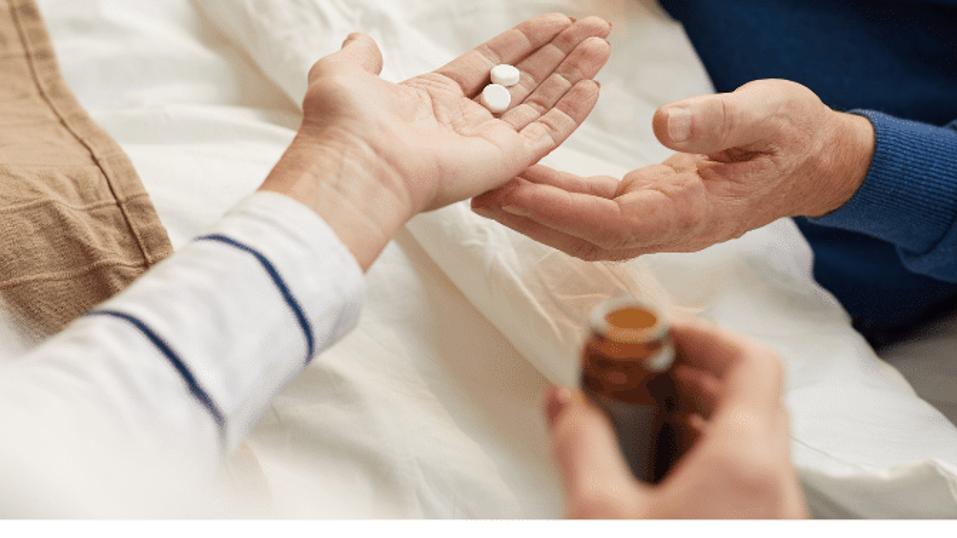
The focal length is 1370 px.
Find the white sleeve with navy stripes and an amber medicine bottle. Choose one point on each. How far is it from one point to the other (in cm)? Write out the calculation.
White sleeve with navy stripes: pixel (204, 334), depth: about 57.2 cm
Amber medicine bottle: pixel (635, 383), depth: about 51.6 cm
Difference across the image: about 17.9 cm
Depth difference = 57.2 - 51.6 = 5.6 cm
Distance = sqrt(difference across the image^2 + depth difference^2) = sqrt(17.9^2 + 5.6^2) = 18.8 cm
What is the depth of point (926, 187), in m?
0.767
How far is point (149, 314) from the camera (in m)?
0.570
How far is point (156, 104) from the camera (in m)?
0.836
